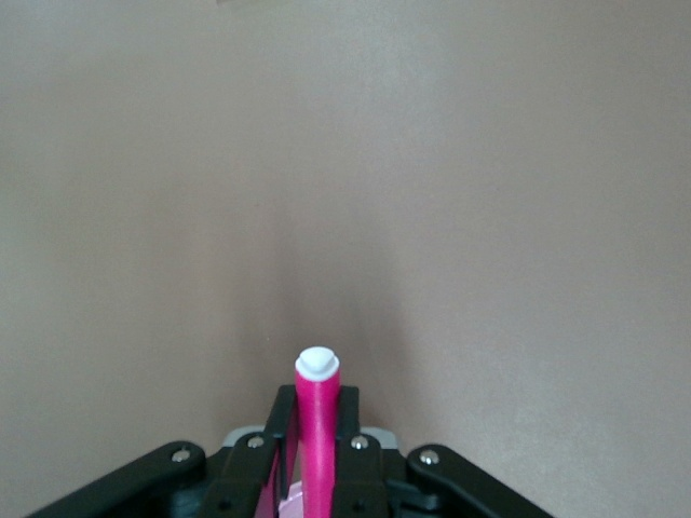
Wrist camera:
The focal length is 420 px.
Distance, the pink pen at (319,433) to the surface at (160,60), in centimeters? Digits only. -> 40.1
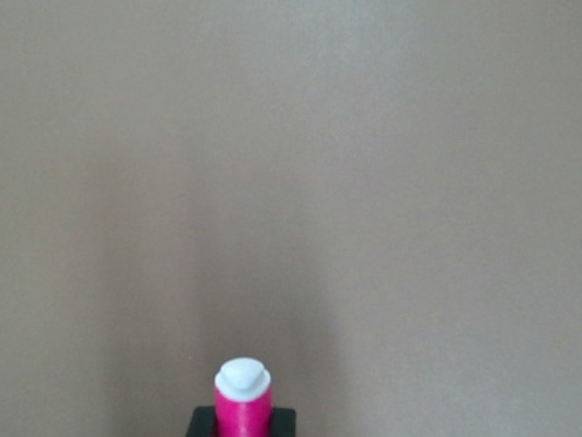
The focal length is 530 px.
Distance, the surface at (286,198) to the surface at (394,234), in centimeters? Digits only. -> 7.3
